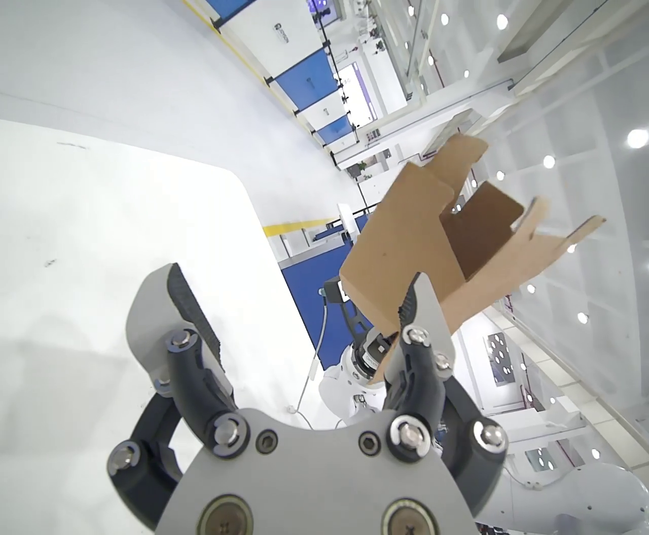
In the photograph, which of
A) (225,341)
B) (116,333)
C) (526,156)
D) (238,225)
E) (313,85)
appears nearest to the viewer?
(116,333)

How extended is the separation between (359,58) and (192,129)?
6.888 metres

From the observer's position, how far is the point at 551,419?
687.8 centimetres

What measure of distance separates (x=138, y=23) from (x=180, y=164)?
1.993 metres

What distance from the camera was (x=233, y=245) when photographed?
0.478 metres

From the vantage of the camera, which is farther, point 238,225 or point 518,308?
point 518,308

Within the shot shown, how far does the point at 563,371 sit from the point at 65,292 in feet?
35.840

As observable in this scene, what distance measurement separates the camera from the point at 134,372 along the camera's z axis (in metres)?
0.244

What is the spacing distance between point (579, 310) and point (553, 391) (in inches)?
106.93

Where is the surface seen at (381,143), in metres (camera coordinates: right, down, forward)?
(1.878, -3.769, 6.890)

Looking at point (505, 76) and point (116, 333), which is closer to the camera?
point (116, 333)

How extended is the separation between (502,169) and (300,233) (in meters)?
8.314

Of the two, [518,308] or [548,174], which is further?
[518,308]

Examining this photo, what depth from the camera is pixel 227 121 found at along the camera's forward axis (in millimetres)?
2148

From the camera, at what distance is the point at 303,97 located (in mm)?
4482

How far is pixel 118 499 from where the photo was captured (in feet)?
0.625

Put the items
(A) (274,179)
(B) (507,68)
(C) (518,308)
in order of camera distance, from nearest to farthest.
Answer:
(A) (274,179), (B) (507,68), (C) (518,308)

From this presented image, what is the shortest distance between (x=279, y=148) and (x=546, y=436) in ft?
34.770

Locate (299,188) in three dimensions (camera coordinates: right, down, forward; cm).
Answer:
(-23.1, -124.9, 353.0)

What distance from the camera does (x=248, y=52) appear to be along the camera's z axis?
3143mm

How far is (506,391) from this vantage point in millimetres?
7718

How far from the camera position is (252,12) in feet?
8.492

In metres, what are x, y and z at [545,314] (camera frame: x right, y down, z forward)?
(7.484, 1.331, 7.486)
